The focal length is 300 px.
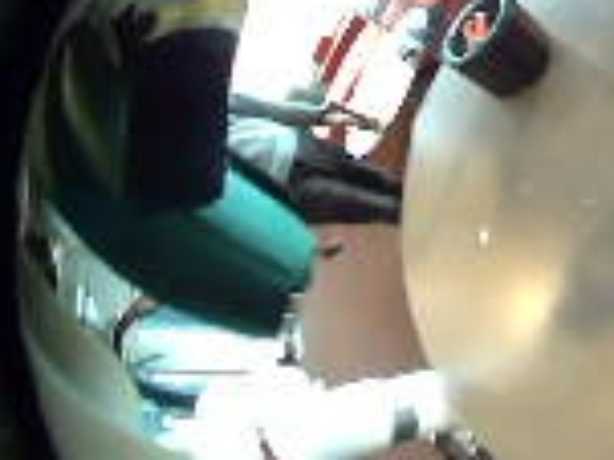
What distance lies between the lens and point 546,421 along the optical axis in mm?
218

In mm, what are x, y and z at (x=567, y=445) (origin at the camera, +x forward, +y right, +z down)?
(190, 205, 226)

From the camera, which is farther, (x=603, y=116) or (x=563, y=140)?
(x=563, y=140)

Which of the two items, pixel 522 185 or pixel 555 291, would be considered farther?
pixel 522 185

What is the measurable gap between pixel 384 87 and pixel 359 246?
1403 millimetres

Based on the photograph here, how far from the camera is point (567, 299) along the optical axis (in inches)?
8.25

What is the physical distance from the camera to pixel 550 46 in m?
0.273

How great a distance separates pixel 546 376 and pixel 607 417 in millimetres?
78

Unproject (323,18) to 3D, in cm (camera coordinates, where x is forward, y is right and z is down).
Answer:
(387.8, -18.7, -254.8)

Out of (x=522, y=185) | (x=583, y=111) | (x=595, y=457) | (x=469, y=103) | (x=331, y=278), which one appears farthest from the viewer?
(x=331, y=278)

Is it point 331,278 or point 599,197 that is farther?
point 331,278

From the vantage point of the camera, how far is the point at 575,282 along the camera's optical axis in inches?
7.97

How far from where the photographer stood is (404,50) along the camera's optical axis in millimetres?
1565

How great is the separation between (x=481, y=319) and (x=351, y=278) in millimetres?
2498

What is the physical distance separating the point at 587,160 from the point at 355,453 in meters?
0.464

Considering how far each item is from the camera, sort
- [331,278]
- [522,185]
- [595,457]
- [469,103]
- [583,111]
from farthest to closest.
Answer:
[331,278], [469,103], [522,185], [583,111], [595,457]

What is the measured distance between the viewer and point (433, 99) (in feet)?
1.745

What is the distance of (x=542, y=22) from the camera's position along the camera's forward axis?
0.296 meters

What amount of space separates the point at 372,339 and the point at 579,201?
2311 mm

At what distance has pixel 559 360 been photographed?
211 mm

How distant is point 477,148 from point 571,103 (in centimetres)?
15.5

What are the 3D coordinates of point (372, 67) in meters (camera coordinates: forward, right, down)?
(2.011, 0.300, -1.043)

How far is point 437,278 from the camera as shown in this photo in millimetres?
431
